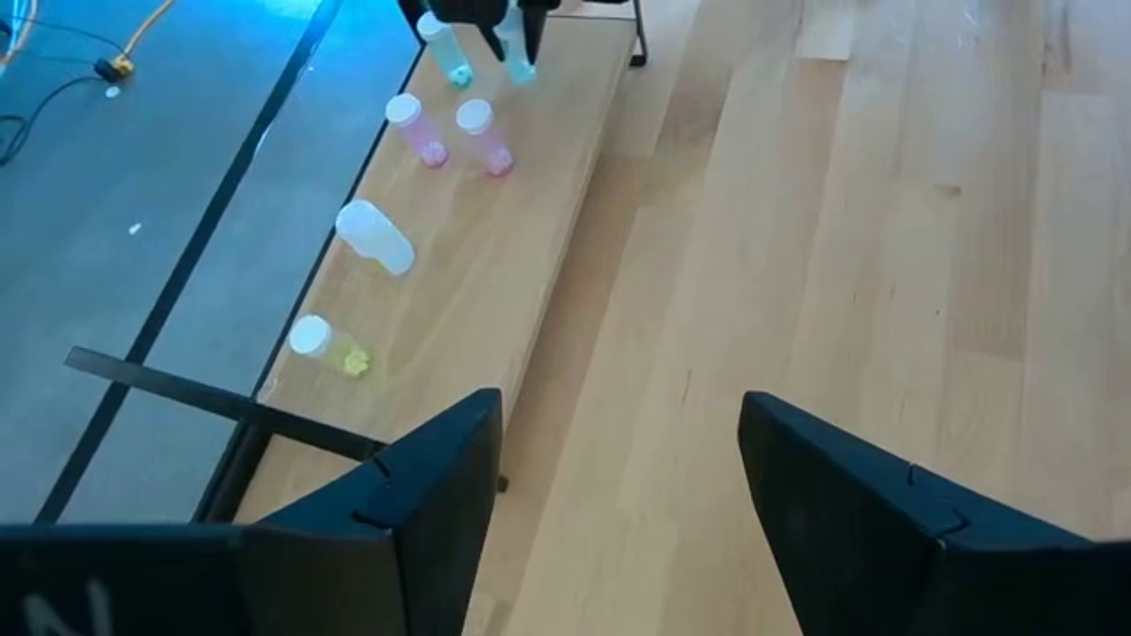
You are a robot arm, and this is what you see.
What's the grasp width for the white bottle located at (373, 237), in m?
0.033 metres
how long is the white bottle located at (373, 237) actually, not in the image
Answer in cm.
6.7 centimetres
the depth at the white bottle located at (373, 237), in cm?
40.3 centimetres
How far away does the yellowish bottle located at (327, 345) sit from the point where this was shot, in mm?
376 millimetres
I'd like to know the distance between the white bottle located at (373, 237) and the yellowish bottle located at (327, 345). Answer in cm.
8.3 centimetres
